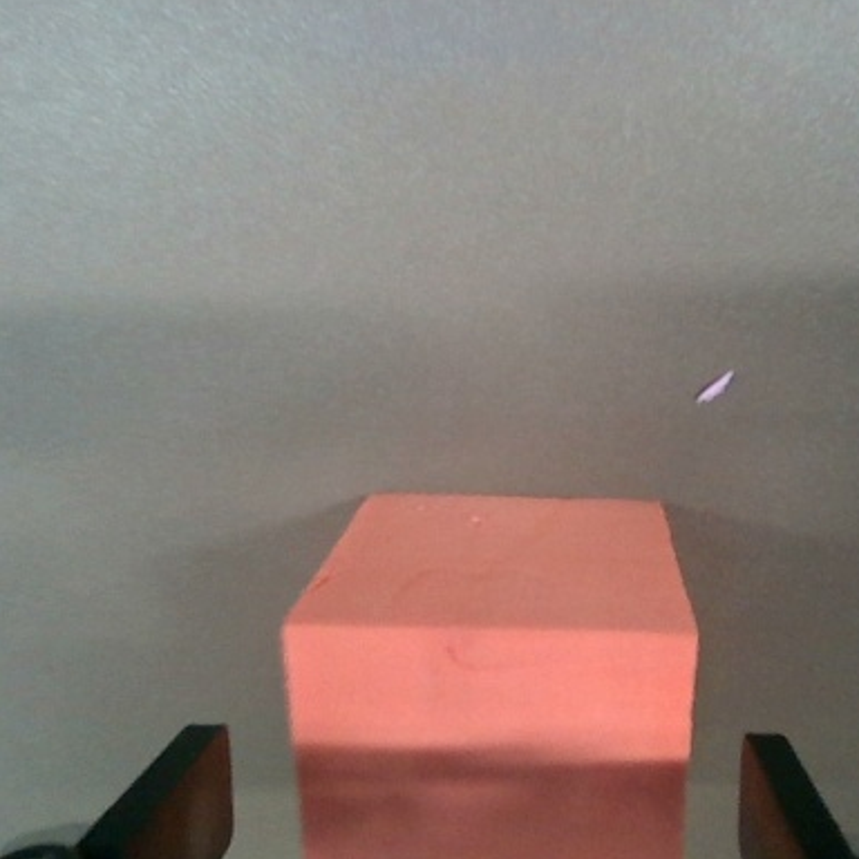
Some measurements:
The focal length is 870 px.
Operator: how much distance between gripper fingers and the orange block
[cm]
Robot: 5.1
